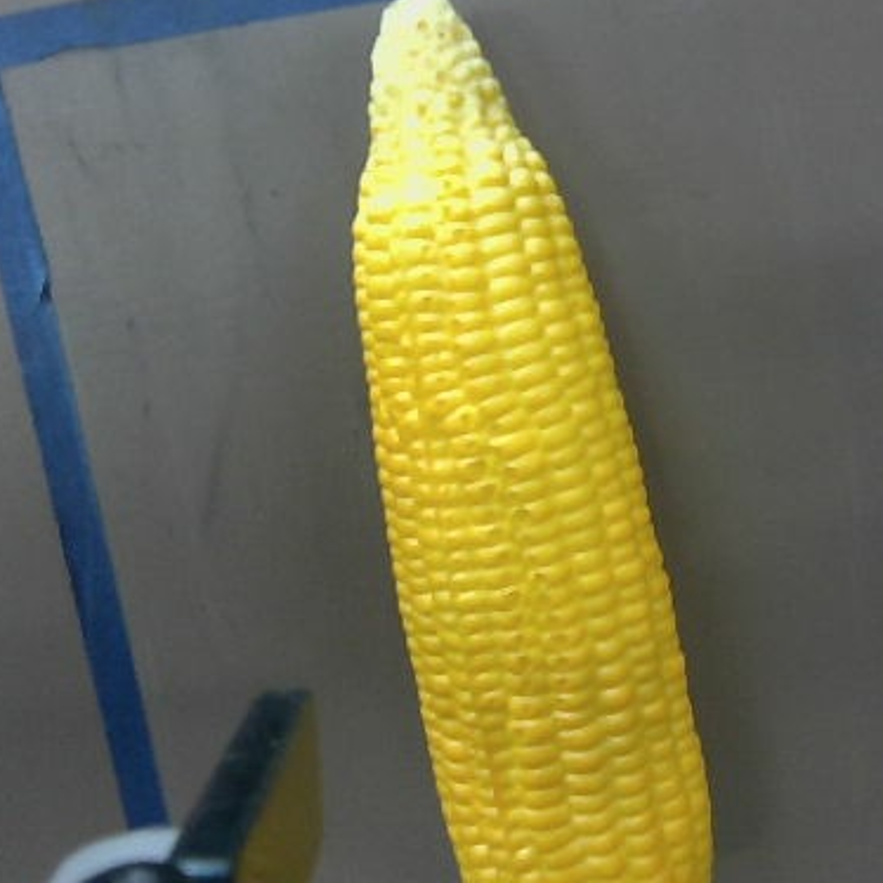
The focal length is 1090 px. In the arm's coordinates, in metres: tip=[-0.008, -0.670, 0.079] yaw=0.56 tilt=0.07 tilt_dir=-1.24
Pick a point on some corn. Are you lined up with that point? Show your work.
Corn: pixel (520, 539)
Going straight down, the gripper lands at: (629, 616)
Offset right in the image ~ -0.020 m
Offset up in the image ~ 0.016 m
Image right, in the arm's axes = (cos(yaw), sin(yaw)) = (cos(0.56), sin(0.56)) = (0.847, 0.531)
Image up, in the arm's axes = (-sin(yaw), cos(yaw)) = (-0.531, 0.847)
Move = offset right * image right + offset up * image up = -0.020 * (0.847, 0.531) + 0.016 * (-0.531, 0.847) = (-0.025, 0.003) m
Goal = tip + move = (-0.008, -0.670) + (-0.025, 0.003) = (-0.033, -0.667) m
Length of the move = sqrt((-0.025)**2 + 0.003**2) = 0.025 m
Lined up (within 0.02 m)? 0.025 >= 0.02, so no
